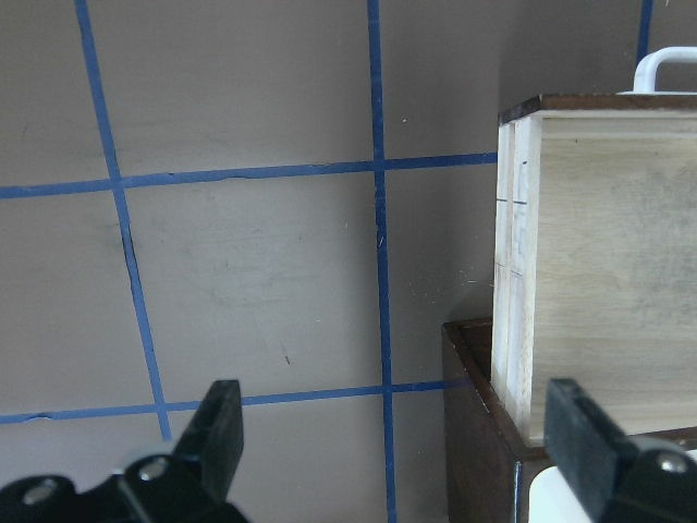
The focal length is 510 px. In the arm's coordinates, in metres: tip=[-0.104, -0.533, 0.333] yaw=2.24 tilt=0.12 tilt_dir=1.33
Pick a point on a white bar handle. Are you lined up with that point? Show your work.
White bar handle: pixel (679, 55)
Where the gripper would land: (350, 197)
Gap right in the image ≈ 0.208 m
Gap up in the image ≈ 0.110 m
Image right, in the arm's axes = (cos(yaw), sin(yaw)) = (cos(2.24), sin(2.24)) = (-0.620, 0.784)
Image up, in the arm's axes = (-sin(yaw), cos(yaw)) = (-0.784, -0.620)
Move = gap right · image right + gap up · image up = 0.208 · (-0.620, 0.784) + 0.110 · (-0.784, -0.620) = (-0.215, 0.095) m
Target = tip + move = (-0.104, -0.533) + (-0.215, 0.095) = (-0.319, -0.438) m
Length of the move = √((-0.215)² + 0.095²) = 0.235 m
Lined up (within 0.02 m)? 0.235 ≥ 0.02, so no
